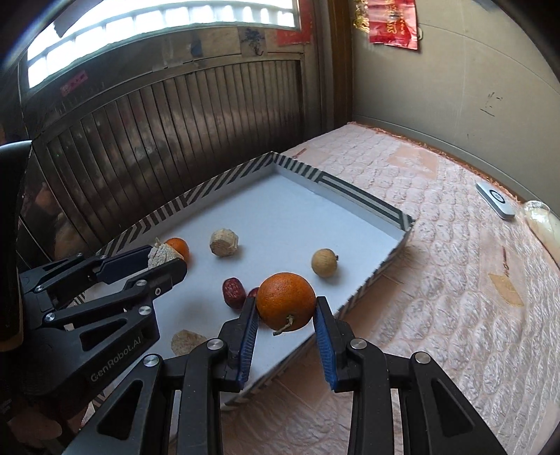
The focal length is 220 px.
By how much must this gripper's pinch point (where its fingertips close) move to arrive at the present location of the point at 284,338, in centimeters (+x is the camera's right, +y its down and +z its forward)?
(0.1, 3.2, 2.7)

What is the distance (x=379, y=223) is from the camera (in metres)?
0.218

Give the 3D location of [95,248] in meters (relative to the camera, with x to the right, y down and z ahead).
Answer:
(-0.323, -0.001, 0.272)

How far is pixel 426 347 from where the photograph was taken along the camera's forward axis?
0.135 metres

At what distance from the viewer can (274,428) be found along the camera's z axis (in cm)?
11.1

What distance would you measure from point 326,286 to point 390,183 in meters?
0.213

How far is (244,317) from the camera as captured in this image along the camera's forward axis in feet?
0.321

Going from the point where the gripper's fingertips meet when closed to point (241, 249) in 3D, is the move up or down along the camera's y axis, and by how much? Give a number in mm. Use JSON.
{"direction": "up", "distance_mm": 36}

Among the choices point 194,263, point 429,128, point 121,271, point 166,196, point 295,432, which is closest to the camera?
point 295,432

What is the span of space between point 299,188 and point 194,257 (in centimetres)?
16.3

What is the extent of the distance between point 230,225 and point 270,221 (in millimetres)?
48

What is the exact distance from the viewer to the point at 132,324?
0.074 meters

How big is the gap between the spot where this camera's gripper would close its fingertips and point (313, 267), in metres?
0.063

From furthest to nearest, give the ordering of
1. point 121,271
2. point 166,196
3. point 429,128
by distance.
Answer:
point 429,128 > point 166,196 > point 121,271

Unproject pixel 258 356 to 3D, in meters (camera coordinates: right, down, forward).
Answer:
(-0.017, 0.081, 0.148)

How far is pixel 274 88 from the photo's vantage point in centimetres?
42.2

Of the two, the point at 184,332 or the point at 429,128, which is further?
the point at 429,128

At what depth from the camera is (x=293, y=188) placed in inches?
11.28

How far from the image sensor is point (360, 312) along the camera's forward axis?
16.5 centimetres

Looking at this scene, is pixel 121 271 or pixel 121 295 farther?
pixel 121 271

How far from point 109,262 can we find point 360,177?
0.328 metres

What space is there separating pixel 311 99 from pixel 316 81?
0.067m

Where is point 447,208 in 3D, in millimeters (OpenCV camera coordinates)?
(246, -60, 245)

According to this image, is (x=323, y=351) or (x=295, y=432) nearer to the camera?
(x=323, y=351)

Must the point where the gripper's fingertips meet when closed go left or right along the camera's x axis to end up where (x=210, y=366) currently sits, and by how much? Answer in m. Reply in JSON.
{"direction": "left", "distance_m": 0.026}

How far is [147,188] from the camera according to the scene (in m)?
0.326

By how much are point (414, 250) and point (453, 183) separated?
0.227 m
